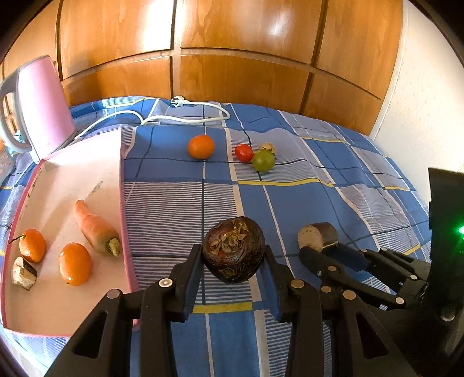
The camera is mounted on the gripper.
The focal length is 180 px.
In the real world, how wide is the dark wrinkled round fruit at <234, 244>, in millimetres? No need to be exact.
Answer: 38
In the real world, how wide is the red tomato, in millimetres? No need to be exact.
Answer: 27
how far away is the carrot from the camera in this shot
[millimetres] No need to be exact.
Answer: 121
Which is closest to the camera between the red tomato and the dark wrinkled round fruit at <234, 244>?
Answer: dark wrinkled round fruit
